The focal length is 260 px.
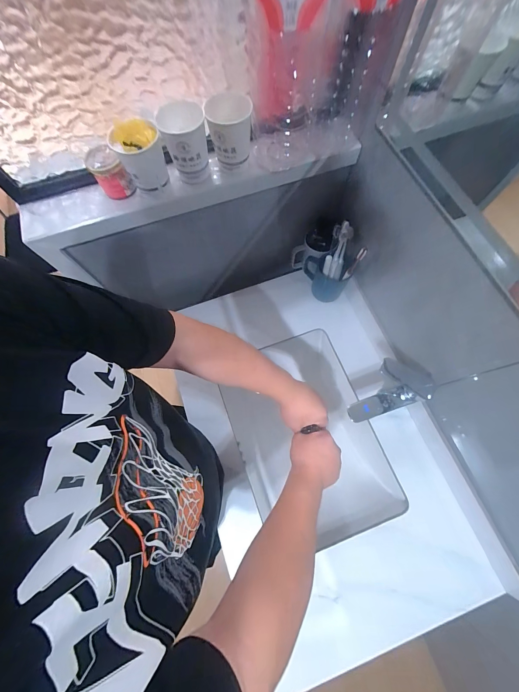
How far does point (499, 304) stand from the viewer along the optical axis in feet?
1.588

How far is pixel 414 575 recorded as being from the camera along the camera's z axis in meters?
0.505

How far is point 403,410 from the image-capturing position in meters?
0.595

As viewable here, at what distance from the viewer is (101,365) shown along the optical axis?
0.835ft

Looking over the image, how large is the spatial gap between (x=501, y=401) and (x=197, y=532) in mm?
644

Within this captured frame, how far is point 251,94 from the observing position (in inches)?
15.25

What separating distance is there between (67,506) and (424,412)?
0.640m

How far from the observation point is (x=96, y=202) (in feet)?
1.428

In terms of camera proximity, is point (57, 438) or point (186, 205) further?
point (186, 205)

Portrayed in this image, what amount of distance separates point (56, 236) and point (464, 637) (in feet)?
9.286

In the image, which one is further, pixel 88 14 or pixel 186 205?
pixel 186 205

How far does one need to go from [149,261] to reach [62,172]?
0.238 metres

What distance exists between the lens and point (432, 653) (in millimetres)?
1673

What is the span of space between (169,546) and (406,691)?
8.422 ft

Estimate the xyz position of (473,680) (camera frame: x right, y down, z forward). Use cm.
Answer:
(122.1, 190.5, 148.5)

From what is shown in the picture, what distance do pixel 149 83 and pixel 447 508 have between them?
2.940ft

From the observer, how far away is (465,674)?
59.97 inches

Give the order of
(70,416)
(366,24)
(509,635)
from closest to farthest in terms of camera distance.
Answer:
(70,416) < (366,24) < (509,635)

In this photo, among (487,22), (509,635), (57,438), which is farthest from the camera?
(509,635)

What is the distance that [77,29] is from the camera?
28.6 centimetres

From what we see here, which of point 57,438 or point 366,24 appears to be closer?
point 57,438

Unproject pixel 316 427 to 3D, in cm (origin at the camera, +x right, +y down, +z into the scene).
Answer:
(10.6, 15.4, 49.0)

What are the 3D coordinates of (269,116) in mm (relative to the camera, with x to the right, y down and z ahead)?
(16, -350, 398)
